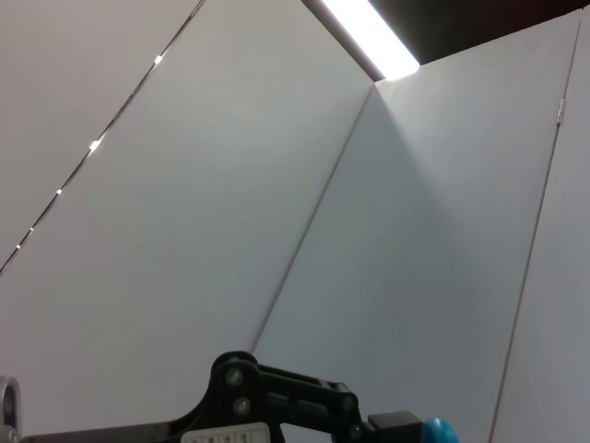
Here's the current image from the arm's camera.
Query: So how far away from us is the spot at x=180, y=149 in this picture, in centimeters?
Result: 82.2 cm
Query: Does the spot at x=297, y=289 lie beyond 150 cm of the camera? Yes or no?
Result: no
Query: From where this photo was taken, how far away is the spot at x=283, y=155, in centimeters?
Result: 93.0 cm
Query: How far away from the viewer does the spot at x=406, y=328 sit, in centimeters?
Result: 67.4 cm
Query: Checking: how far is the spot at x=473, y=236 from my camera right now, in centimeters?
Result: 67.8 cm
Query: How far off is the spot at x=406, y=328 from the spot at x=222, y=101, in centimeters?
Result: 45.1 cm
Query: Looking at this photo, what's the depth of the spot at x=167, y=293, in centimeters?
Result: 78.0 cm
